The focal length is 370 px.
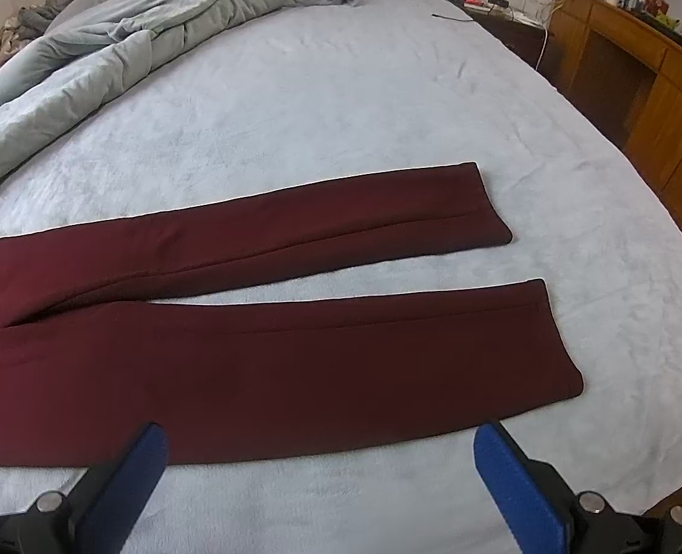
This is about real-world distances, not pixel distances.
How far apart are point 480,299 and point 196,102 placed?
0.686m

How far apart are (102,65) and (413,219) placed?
34.09 inches

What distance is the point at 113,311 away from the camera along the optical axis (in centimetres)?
36.1

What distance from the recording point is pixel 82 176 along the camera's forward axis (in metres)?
0.555

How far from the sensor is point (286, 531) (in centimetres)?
25.2

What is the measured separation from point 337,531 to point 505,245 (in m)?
0.374

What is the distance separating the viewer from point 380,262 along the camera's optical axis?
41.9cm

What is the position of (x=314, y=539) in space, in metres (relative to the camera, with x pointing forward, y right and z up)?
(0.249, -0.019, -0.213)

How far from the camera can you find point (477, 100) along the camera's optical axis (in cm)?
68.3

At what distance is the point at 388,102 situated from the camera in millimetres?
661

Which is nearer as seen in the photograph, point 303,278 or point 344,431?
point 344,431

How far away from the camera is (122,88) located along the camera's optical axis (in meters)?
0.759

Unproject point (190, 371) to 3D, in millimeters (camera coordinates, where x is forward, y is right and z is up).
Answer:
(329, -144, -88)

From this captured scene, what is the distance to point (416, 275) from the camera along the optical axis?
407 mm

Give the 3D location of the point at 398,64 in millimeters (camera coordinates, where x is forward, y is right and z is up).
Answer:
(782, 142, 513)

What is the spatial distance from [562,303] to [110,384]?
511 millimetres

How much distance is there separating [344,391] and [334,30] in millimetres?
1047

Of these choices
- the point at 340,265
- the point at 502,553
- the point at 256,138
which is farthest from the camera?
the point at 256,138

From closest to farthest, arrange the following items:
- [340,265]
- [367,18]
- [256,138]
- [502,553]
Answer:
1. [502,553]
2. [340,265]
3. [256,138]
4. [367,18]

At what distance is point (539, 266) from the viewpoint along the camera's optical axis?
1.377 ft

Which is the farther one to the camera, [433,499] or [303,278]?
[303,278]

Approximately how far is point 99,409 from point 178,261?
0.200 meters

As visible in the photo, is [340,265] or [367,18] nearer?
[340,265]
